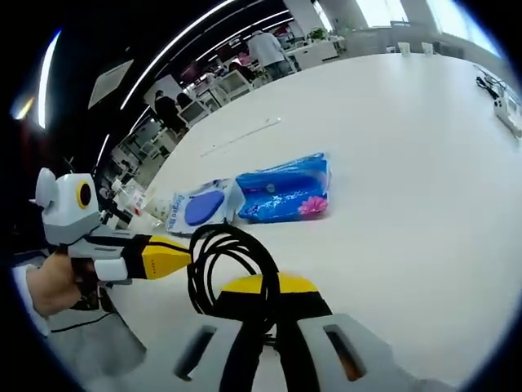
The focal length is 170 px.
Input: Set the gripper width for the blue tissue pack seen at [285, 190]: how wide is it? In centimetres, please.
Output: About 7.9 centimetres
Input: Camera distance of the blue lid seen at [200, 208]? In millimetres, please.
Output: About 321 millimetres
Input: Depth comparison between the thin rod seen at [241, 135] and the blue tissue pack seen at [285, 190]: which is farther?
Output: The thin rod
